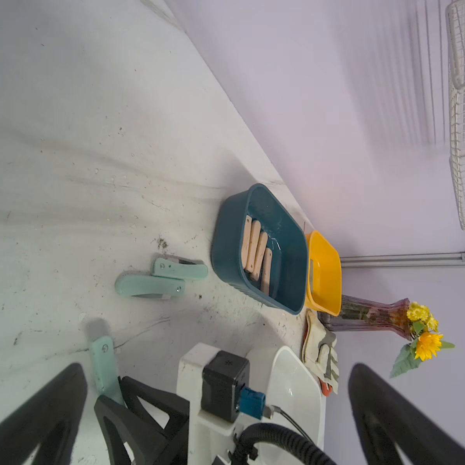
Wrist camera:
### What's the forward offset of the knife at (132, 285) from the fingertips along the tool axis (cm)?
around 17.6 cm

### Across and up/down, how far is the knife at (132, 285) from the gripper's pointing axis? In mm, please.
100 mm to the left, 99 mm down

